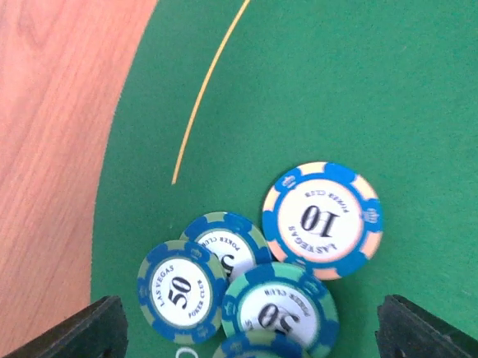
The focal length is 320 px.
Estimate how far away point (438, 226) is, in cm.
10.0
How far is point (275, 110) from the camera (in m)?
0.118
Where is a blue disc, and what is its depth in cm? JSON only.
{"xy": [322, 210], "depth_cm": 10.9}
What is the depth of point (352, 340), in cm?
10.9
